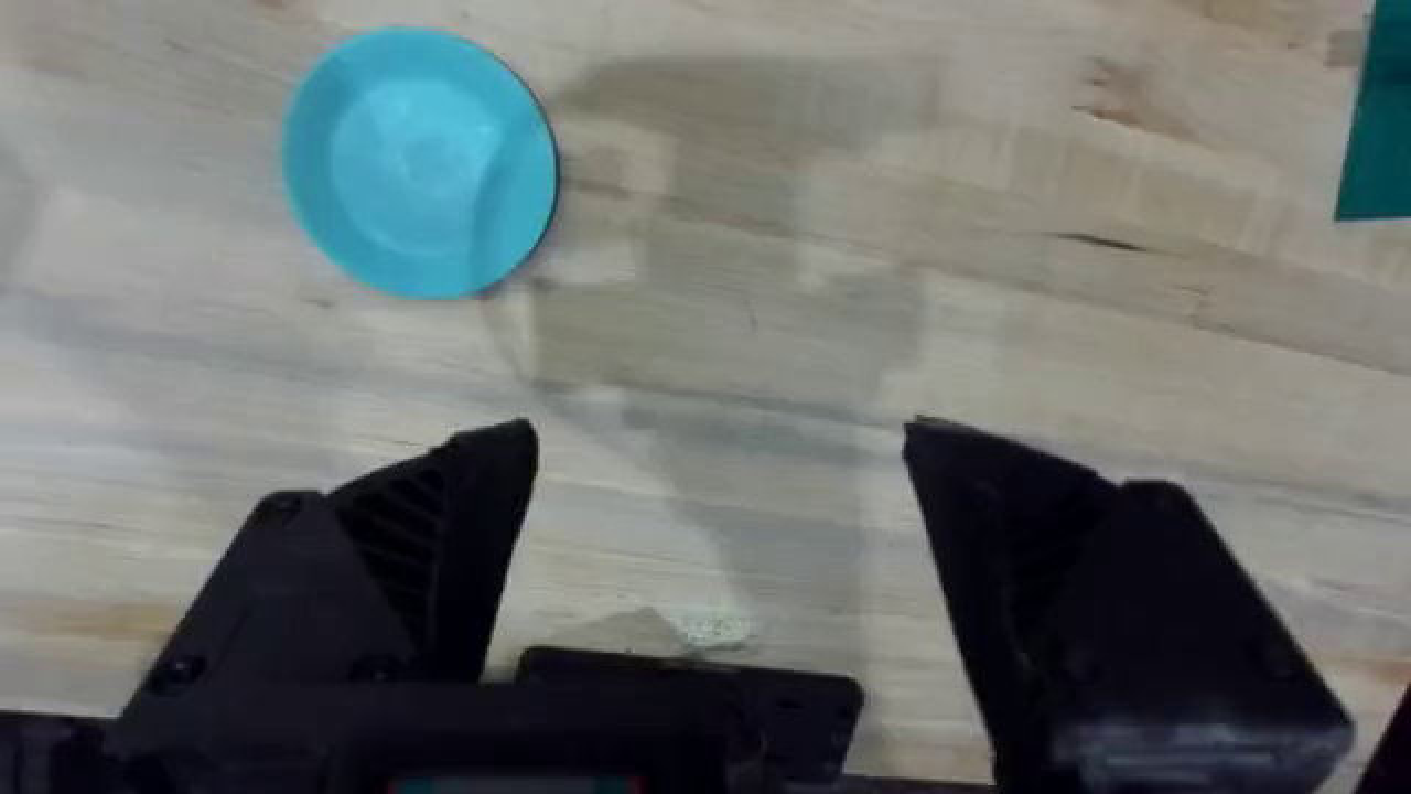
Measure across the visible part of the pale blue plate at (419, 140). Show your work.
Real span: about 11.6 cm
Edges: (283, 163), (556, 163)
Span in pixels = 556 - 283 = 273 px
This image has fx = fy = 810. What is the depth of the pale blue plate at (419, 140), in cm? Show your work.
Distance from the camera = focal length * real span / span in pixels = 810 * 11.6 / 273 = 34.4 cm
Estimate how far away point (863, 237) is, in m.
0.400
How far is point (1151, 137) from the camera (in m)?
0.407
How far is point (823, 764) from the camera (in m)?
0.482
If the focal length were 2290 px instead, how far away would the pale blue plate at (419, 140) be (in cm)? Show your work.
Distance from the camera = focal length * real span / span in pixels = 2290 * 11.6 / 273 = 97.3 cm
